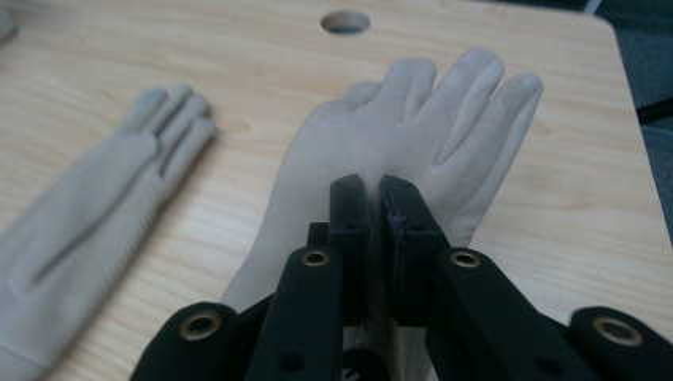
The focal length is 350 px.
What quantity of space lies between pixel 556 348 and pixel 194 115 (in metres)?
0.249

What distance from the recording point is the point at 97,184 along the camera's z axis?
217mm

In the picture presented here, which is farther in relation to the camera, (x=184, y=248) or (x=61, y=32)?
(x=61, y=32)

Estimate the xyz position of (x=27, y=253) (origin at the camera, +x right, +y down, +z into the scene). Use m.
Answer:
(-0.178, 0.036, 0.198)

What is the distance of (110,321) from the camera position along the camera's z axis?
0.572ft

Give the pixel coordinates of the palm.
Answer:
[445, 119]

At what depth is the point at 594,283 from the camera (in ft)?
0.600

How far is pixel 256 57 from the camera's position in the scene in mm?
310

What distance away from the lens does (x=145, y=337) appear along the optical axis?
170 millimetres

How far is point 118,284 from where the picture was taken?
0.609 ft

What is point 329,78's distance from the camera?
0.953 feet

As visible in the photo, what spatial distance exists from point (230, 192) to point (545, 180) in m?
0.204

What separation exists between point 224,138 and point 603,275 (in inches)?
9.81

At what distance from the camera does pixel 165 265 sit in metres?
0.192

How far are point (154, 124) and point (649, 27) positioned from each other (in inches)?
77.07

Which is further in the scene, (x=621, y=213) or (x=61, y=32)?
(x=61, y=32)

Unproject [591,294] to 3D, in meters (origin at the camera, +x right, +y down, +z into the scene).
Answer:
(0.134, 0.055, 0.179)
